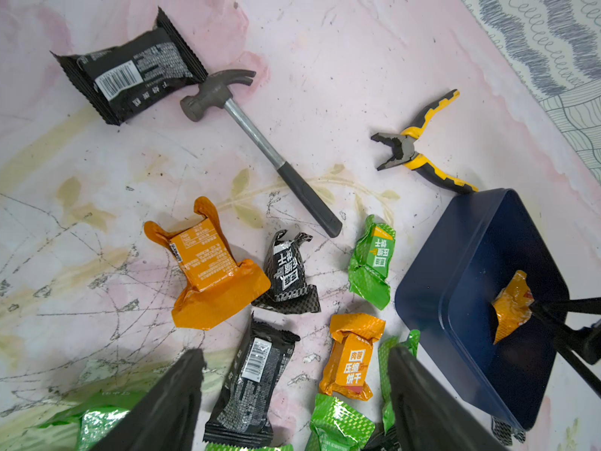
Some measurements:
[INFO] the spot at column 383, row 344 z distance from camera (inches): 10.3
[INFO] the spot at column 564, row 71 z-depth (inches): 17.6
[INFO] depth reading for the spot at column 117, row 108 (inches): 6.5
[INFO] 3D distance between the spot at column 535, row 295 and the spot at column 300, row 270 (inches): 14.3
[INFO] the spot at column 535, row 295 camera range (inches): 14.1
[INFO] the spot at column 12, row 22 range from camera (inches): 6.1
[INFO] the spot at column 6, row 432 to the spot at column 383, row 344 straight line (inches): 11.0
[INFO] camera depth of the spot at column 6, row 432 (inches): 5.7
